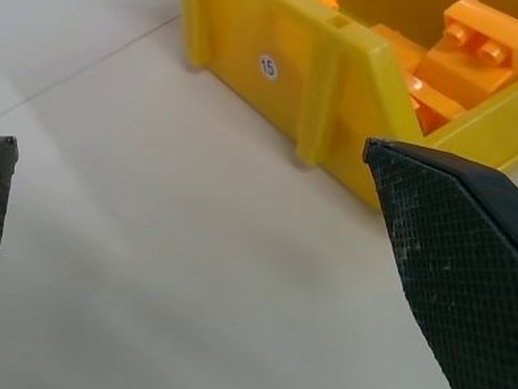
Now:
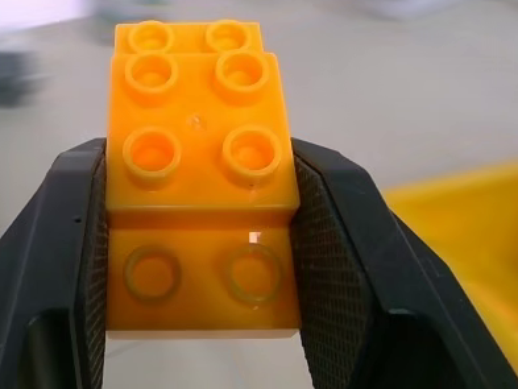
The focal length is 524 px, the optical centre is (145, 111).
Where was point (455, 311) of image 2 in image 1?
on the gripper
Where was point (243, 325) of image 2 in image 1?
moved
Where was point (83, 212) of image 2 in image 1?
on the gripper
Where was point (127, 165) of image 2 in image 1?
moved
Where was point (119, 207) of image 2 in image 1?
moved
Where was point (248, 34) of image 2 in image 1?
moved
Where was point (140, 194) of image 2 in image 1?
moved
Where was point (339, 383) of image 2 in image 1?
on the gripper
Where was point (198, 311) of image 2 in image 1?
moved
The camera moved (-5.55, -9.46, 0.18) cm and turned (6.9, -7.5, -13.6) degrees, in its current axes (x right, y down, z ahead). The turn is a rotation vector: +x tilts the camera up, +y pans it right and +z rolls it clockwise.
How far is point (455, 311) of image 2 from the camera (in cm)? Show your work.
Match in image 1: it moves with the camera, so can't triangulate
Depth ~ 6.0 cm
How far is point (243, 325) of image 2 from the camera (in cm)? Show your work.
Match in image 1: it moved, so can't triangulate
Depth ~ 8.1 cm
